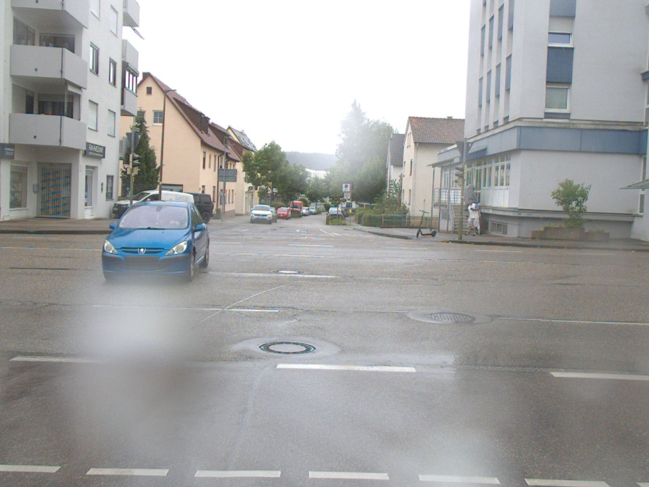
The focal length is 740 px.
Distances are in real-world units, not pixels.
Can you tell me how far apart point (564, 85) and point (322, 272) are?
68.3ft

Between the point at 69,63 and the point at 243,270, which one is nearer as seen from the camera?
the point at 243,270

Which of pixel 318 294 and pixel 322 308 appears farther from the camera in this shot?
pixel 318 294

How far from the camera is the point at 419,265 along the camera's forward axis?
1809cm

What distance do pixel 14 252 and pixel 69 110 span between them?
17.3 m

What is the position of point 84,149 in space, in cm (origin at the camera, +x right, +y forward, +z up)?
(-1139, 3479, 426)

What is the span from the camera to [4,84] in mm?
30322

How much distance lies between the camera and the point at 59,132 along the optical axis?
1234 inches

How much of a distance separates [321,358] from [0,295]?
6685 mm

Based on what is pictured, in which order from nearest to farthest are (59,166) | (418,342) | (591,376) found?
(591,376), (418,342), (59,166)

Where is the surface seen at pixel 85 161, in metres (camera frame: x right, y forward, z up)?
(-11.70, 35.81, 3.79)

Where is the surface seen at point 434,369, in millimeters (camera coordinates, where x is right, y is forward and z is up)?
(1188, 7984, -1294)

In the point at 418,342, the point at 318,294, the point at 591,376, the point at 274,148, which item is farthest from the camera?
the point at 274,148

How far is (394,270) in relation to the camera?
17.8 meters

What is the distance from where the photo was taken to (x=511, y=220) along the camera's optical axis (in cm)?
3451

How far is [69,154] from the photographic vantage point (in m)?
35.0

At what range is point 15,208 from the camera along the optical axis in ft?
115

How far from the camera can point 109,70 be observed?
40.3 metres

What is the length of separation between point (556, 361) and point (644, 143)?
26.8 metres

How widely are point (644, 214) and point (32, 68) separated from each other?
88.3 ft

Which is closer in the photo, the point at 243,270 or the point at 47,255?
the point at 243,270

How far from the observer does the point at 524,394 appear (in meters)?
7.01

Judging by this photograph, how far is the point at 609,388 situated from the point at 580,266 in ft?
40.7
